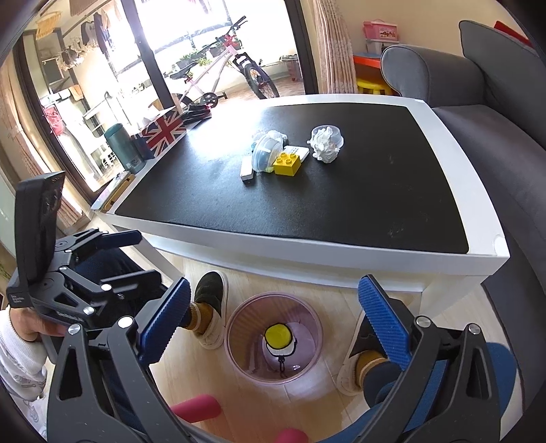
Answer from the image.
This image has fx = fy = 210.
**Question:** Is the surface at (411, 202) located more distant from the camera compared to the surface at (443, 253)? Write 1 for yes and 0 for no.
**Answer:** 1

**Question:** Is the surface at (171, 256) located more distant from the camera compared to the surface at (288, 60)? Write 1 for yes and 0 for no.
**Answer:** 0

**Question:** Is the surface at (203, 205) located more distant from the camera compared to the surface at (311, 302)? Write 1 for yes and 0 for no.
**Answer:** 0

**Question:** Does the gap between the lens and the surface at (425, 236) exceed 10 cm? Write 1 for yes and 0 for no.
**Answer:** 1

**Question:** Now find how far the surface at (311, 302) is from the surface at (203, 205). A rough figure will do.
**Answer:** approximately 47 cm

